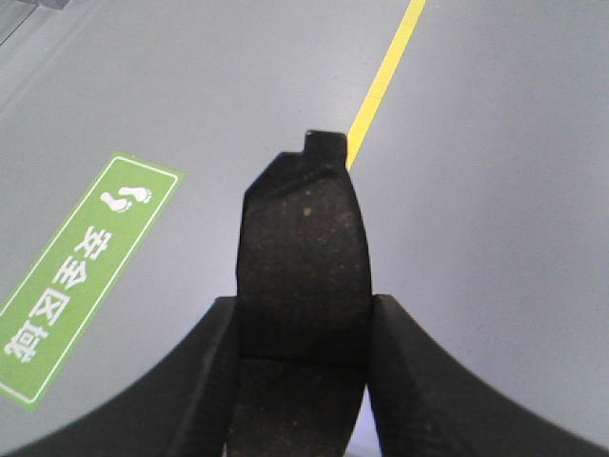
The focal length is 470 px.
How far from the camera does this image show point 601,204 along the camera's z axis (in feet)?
4.09

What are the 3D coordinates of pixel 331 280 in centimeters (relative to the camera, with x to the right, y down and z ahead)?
(0.7, 1.8, 12.1)

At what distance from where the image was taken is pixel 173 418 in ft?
0.23

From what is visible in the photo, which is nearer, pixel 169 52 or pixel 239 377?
pixel 239 377

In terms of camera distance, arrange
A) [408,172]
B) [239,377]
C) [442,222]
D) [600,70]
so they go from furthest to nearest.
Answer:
[600,70], [408,172], [442,222], [239,377]

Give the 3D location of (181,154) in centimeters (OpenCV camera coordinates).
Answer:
(-38.3, -17.9, 147.1)

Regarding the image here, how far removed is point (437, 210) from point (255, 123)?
625mm

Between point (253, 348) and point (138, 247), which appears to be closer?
point (253, 348)

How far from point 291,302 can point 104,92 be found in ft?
5.72

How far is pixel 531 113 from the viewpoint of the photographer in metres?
1.41

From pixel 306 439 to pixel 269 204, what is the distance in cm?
6.2

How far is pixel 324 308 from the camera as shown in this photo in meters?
0.12

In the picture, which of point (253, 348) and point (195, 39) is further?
point (195, 39)

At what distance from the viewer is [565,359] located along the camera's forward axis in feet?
3.52

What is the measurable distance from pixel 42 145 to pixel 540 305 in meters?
1.56

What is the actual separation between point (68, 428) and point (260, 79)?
1.60 m

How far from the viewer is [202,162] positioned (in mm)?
1446

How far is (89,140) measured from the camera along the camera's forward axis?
1552mm

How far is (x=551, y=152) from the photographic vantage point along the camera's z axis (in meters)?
1.34

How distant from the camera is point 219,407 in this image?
0.313ft

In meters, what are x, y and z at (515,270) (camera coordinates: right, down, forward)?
(0.526, 0.147, 1.182)

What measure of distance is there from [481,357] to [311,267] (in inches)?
43.27

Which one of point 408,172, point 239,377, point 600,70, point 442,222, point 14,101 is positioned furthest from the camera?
point 14,101
